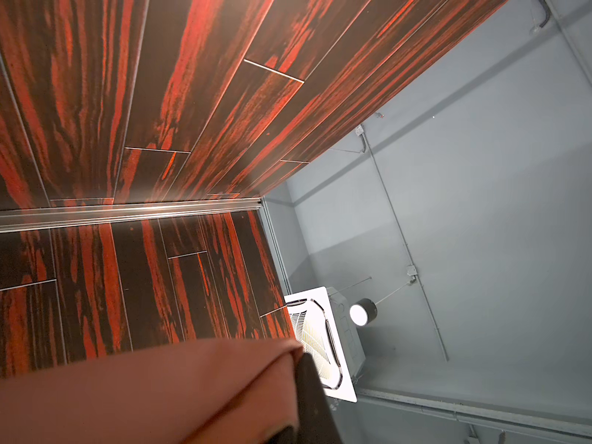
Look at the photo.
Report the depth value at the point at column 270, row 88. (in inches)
Relative to the camera, the point at column 270, row 88 sits at a depth of 15.4 inches.

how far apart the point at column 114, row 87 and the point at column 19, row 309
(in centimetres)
Taking depth into account, the point at column 114, row 87 and the point at column 19, row 309 are 48.4 centimetres apart.

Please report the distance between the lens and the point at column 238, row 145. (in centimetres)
The point at column 238, row 145 lies at roughly 52.0 centimetres from the camera.

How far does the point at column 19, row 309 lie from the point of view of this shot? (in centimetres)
From the lens, the point at column 19, row 309 is about 48.3 centimetres away.

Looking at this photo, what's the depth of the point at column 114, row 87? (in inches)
From where the picture was taken, the point at column 114, row 87 is about 12.2 inches away.

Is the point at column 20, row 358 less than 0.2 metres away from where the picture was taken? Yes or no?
No.

